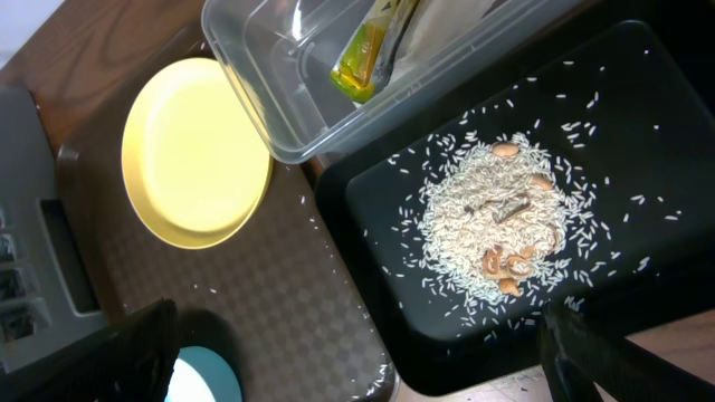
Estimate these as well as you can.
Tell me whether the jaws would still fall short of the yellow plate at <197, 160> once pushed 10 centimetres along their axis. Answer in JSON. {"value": true}
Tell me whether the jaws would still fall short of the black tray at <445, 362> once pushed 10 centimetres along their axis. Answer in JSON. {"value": true}
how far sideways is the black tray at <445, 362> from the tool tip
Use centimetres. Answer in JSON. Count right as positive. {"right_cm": 7.1}
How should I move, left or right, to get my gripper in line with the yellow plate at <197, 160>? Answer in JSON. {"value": "left"}
